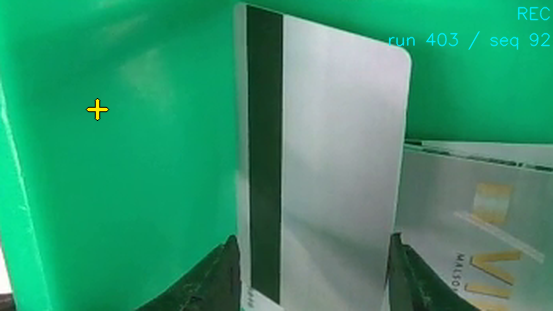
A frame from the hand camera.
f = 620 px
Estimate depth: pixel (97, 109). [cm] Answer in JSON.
{"answer_cm": 11.1}
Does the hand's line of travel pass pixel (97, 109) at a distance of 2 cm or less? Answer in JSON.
{"answer": false}
